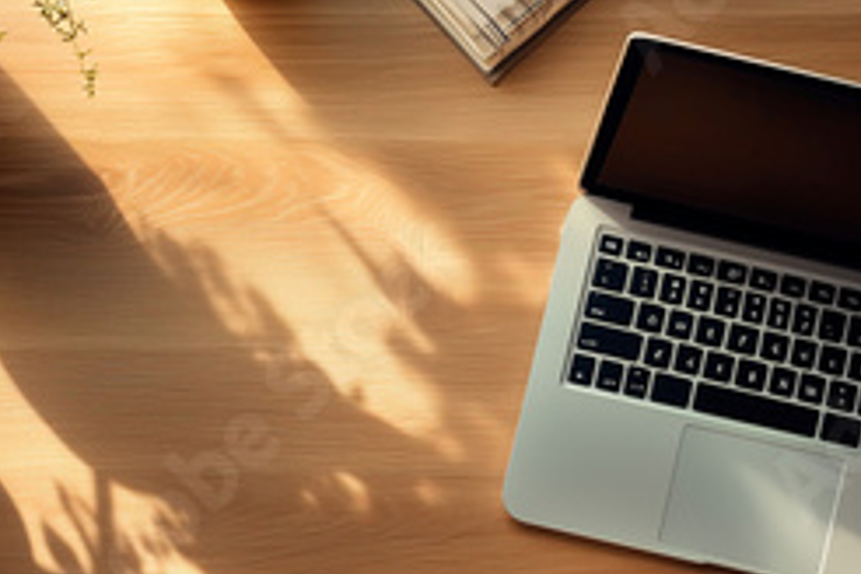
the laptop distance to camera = 117.6 cm
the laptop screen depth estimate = 110.6 cm
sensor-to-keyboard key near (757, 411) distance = 117.3 cm
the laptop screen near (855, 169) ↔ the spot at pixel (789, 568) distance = 24.8 cm
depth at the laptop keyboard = 117.6 cm
